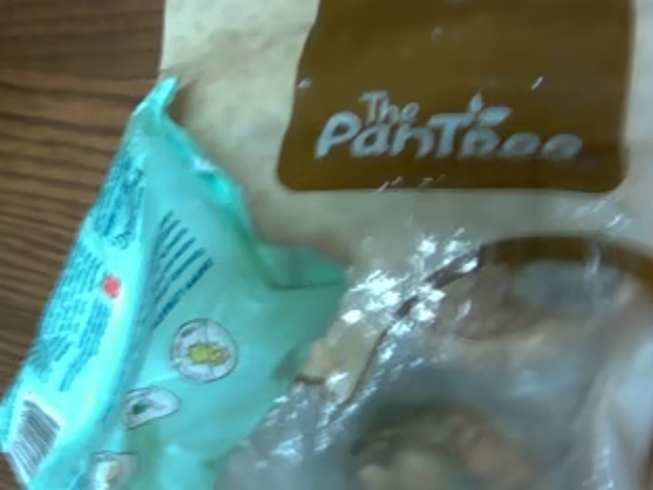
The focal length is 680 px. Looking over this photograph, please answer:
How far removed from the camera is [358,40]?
0.166 m

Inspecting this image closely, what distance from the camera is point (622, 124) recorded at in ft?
0.475

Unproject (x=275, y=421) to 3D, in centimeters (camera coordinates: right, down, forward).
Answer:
(-1.2, 4.2, 15.8)

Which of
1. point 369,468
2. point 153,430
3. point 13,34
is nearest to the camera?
point 153,430

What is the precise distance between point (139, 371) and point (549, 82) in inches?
4.05

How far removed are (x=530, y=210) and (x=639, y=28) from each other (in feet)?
0.147

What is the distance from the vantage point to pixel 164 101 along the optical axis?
15.8cm

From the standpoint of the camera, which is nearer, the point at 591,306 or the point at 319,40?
the point at 591,306

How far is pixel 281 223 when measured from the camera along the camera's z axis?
0.499 feet

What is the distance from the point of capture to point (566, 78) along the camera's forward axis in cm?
15.0

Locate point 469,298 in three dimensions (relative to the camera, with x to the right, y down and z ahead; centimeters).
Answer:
(2.9, 1.1, 14.7)

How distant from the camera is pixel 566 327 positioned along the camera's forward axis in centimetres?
14.5

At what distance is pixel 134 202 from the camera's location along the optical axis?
0.144 metres

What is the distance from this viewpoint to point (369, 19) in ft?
0.551

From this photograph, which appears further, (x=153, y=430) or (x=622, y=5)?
(x=622, y=5)

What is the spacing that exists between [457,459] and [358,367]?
0.028 metres

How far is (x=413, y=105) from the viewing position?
15.6cm

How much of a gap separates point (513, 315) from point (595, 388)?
22 mm

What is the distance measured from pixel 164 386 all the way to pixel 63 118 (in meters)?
0.105

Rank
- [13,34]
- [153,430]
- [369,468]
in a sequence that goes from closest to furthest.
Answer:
1. [153,430]
2. [369,468]
3. [13,34]

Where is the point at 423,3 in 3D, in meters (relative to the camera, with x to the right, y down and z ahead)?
(0.022, -0.056, 0.167)

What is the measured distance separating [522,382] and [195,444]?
0.227ft
